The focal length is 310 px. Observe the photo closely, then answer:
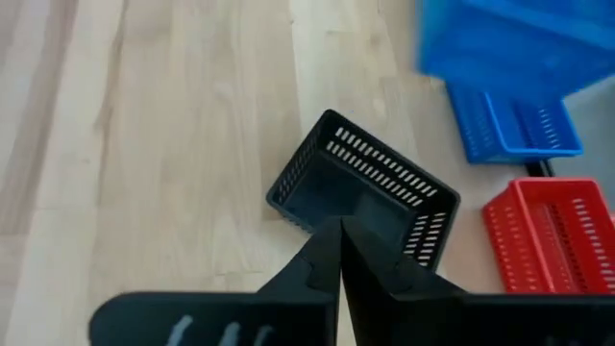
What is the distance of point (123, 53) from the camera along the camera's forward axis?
31.9 centimetres

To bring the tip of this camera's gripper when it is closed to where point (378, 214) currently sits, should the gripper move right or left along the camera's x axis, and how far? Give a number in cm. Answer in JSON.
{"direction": "right", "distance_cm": 6.1}

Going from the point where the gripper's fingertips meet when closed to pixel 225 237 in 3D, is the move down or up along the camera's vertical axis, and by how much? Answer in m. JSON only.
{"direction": "down", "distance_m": 0.037}

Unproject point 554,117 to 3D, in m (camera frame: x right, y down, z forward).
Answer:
(0.296, -0.070, 0.372)

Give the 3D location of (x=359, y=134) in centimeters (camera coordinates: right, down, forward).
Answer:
(4.7, -3.9, 29.2)

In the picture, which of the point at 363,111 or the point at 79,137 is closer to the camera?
the point at 79,137

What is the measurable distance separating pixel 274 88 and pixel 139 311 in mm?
336

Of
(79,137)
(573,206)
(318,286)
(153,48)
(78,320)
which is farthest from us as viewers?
(573,206)

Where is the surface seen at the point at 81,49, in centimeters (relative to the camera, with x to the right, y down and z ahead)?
(-22.7, -12.6, 30.8)

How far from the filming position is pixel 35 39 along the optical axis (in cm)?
30.0

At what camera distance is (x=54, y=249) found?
0.797ft

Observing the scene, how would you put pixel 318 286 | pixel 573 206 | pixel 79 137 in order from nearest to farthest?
pixel 318 286, pixel 79 137, pixel 573 206

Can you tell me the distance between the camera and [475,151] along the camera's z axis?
370 millimetres

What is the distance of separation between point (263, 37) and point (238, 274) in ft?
0.887

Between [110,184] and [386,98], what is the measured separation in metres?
0.312

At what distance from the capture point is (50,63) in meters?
0.295

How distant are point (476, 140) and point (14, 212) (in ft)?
1.484

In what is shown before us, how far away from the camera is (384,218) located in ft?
1.071

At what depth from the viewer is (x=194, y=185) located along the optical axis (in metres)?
0.289

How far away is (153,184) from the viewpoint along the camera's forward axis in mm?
280

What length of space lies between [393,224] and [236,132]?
0.188 metres

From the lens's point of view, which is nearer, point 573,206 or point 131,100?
point 131,100

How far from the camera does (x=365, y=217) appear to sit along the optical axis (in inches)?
12.64

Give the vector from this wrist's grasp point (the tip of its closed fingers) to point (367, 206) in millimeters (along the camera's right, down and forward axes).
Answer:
(50, 13, 217)

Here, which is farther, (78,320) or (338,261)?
(78,320)

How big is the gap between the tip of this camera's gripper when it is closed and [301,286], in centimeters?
5.1

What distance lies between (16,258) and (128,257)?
0.250 ft
